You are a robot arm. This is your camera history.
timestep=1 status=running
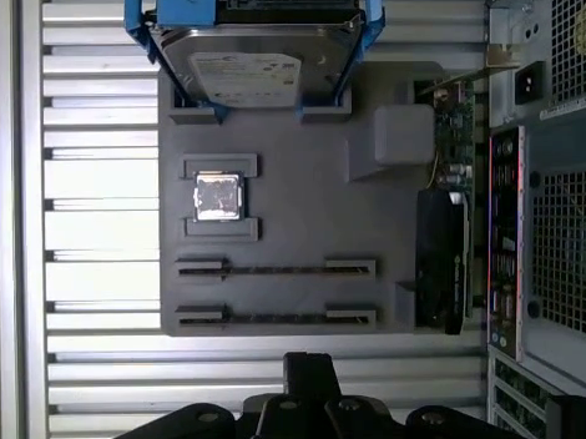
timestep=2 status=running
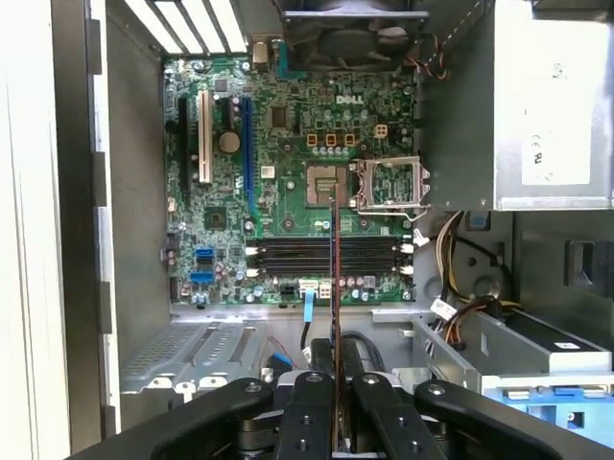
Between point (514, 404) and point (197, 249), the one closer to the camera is point (514, 404).
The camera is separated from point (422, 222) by 39 cm.
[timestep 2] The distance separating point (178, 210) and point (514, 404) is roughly 32 cm.
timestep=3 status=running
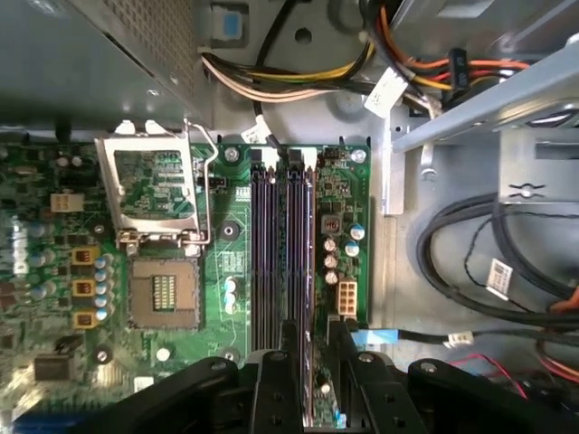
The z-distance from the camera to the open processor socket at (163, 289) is 21 cm.
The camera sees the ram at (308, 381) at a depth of 19 cm.
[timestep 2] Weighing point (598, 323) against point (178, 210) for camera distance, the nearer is point (598, 323).
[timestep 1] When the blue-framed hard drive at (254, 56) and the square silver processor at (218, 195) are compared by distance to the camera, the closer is the blue-framed hard drive.
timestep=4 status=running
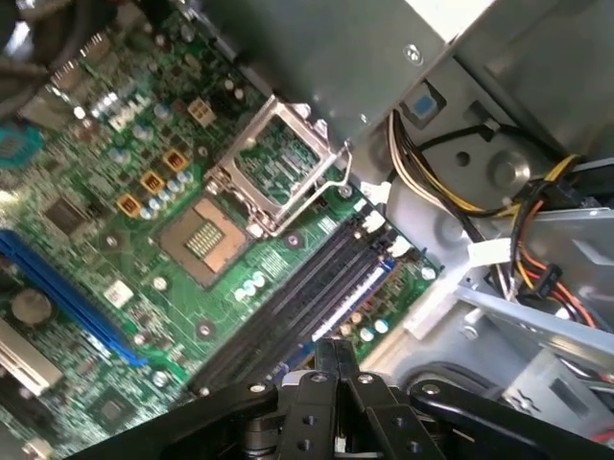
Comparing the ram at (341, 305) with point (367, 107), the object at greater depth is the ram at (341, 305).
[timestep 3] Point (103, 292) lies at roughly 20 cm from the camera.
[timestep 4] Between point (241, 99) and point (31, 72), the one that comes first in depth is point (31, 72).
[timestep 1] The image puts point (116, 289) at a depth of 37 cm.
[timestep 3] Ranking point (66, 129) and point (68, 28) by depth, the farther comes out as point (66, 129).
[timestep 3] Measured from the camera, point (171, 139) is 18 cm away.
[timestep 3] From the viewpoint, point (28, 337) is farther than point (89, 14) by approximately 13 cm.
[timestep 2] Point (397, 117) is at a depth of 37 cm.
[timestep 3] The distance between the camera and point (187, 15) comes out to 16 cm.
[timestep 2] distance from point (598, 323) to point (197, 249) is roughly 33 cm
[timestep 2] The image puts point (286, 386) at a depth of 12 cm.
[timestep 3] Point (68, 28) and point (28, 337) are 20 cm apart.
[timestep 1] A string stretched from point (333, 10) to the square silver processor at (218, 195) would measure 17 cm.
